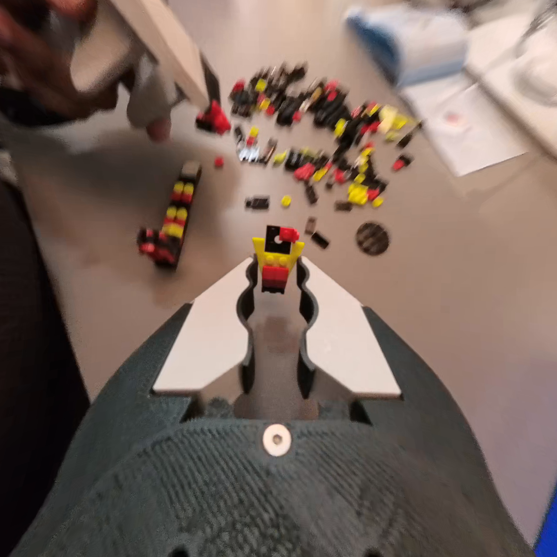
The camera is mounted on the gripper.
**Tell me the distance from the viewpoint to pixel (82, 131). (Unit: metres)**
0.214

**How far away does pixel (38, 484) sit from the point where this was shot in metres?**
0.137

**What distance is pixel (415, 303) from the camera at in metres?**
0.202

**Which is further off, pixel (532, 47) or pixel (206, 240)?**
pixel (532, 47)

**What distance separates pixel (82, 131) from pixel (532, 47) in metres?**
0.571

